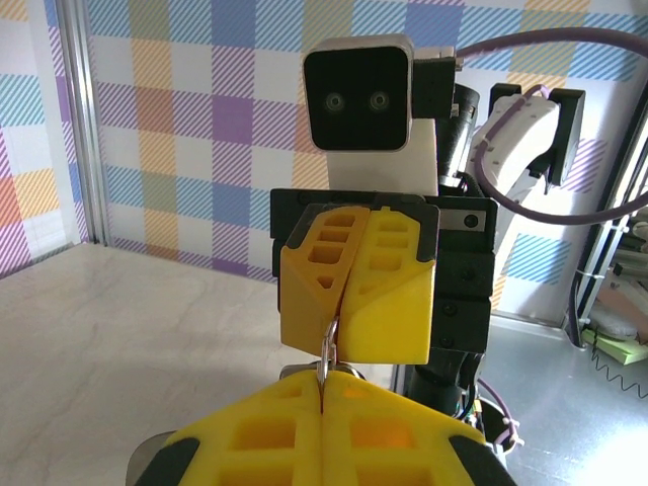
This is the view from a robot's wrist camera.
What's the camera's distance to point (311,80)?
Answer: about 6.3 in
How far is point (184,72) located from point (516,105)?
Answer: about 24.6 in
Is point (72,441) farther from the camera than point (360,419)? Write 1 for yes and 0 for no.
Answer: 1
distance from camera to point (574,315)?
Answer: about 27.4 in
In terms of depth, which comes first from the camera: point (510,101) or point (184,72)?
Answer: point (510,101)
Measure how far point (360,419) and point (311,80) are from each other.
Answer: about 5.2 in
Judging from the image, how far is point (574,315) from point (510,101)?
Answer: about 18.3 in
How far away from the viewer does point (516,105) sit?
Answer: about 15.9 in
